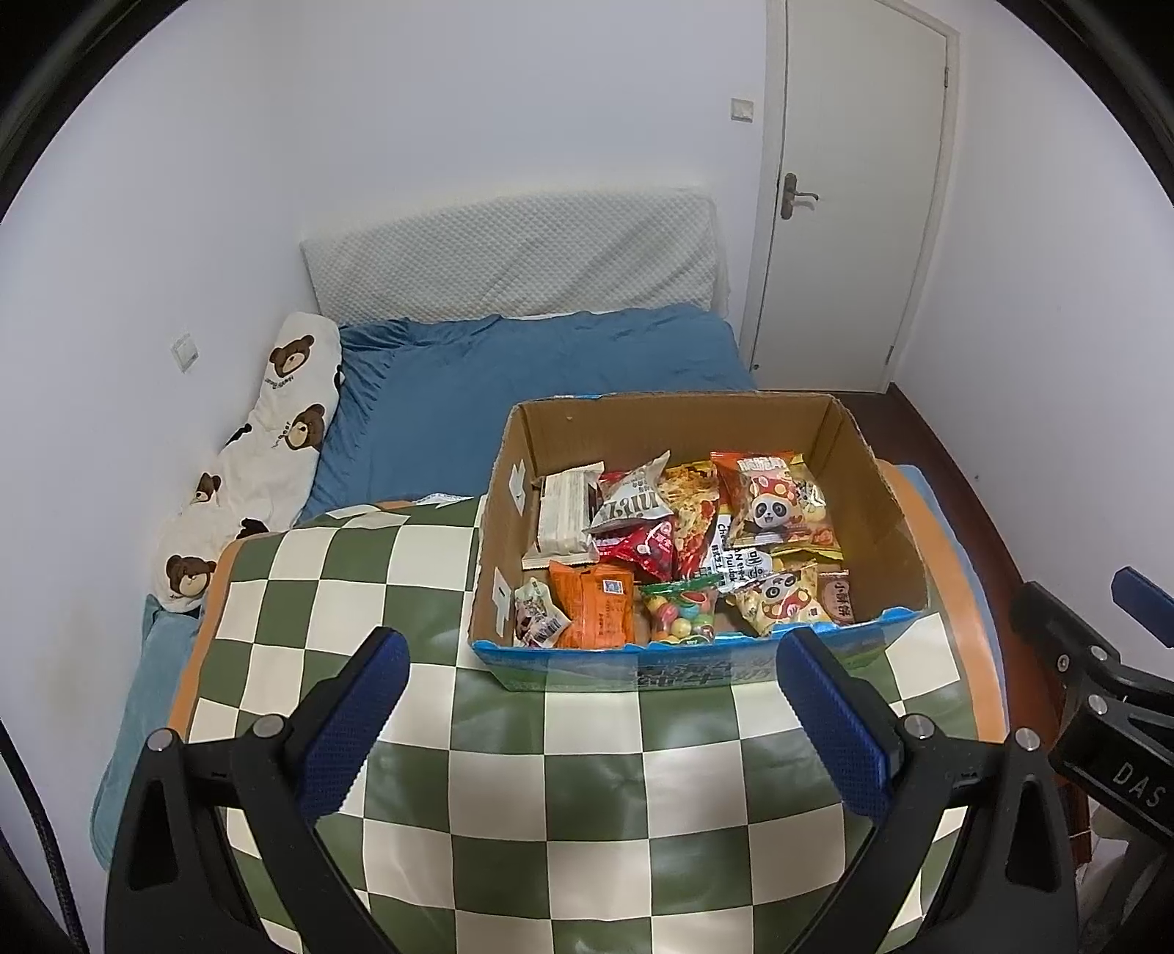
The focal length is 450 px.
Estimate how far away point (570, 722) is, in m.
0.323
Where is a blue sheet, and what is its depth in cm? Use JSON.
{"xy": [425, 402], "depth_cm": 117.6}
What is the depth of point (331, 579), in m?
0.384
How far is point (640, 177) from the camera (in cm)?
120.4
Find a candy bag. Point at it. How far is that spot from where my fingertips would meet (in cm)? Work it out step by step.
Where the fingertips would meet: pixel (588, 615), depth ~ 13.1 cm
Candy bag: pixel (596, 594), depth ~ 36.0 cm
Ahead = object depth - fingertip depth = 36.0 - 13.1 = 22.9 cm
Right of the fingertips ~ 0.7 cm
Down from the fingertips ~ 4.4 cm
Distance = sqrt(ahead**2 + right**2 + down**2) = sqrt(22.9**2 + 0.7**2 + 4.4**2) = 23.3 cm
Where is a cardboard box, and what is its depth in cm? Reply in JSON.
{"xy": [552, 435], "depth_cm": 44.3}
